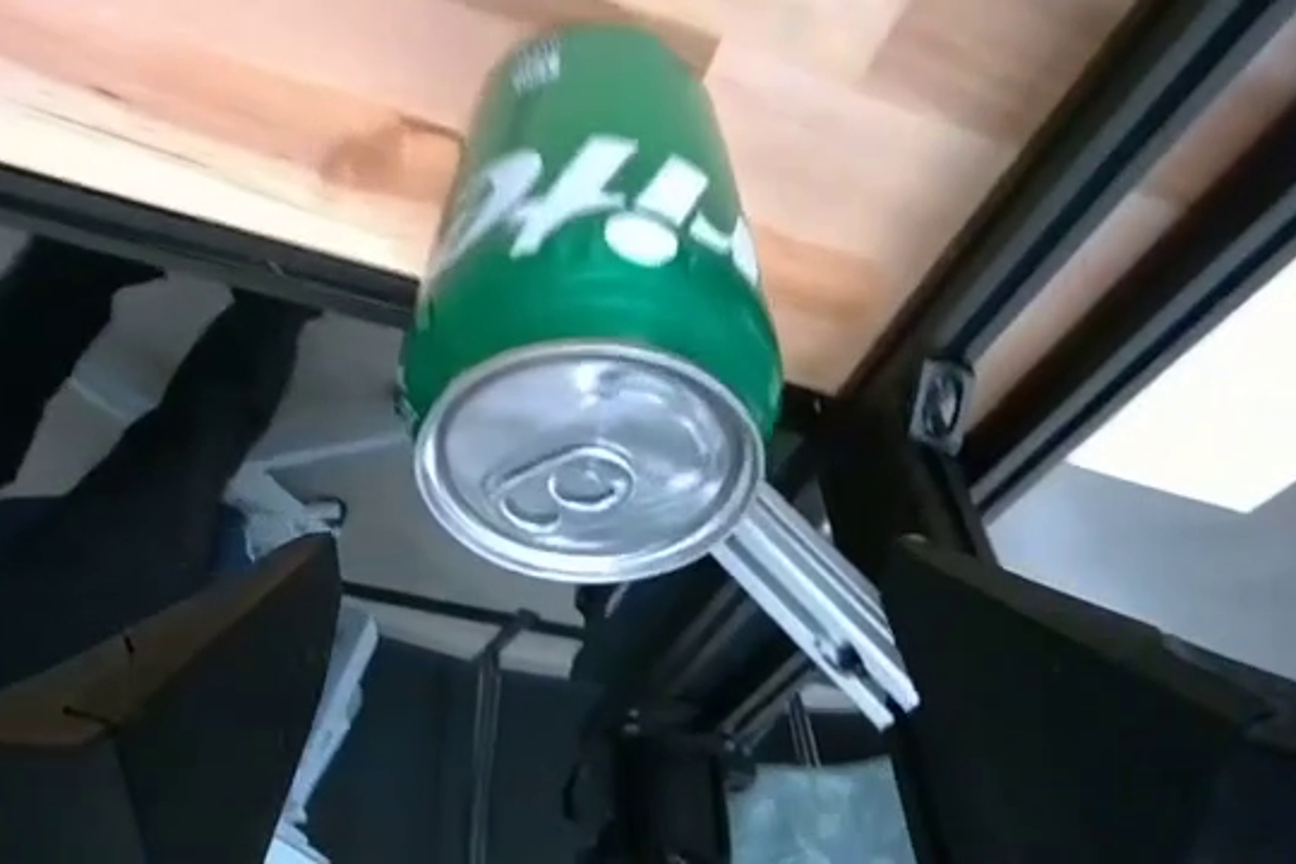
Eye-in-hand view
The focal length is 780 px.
Euclidean distance the silver can at <586, 445> to the green Sprite can at <594, 363>: 1.5 cm.
the silver can at <586, 445> grip opening: 5.6 cm.
the green Sprite can at <594, 363> z distance from camera: 11.2 cm.
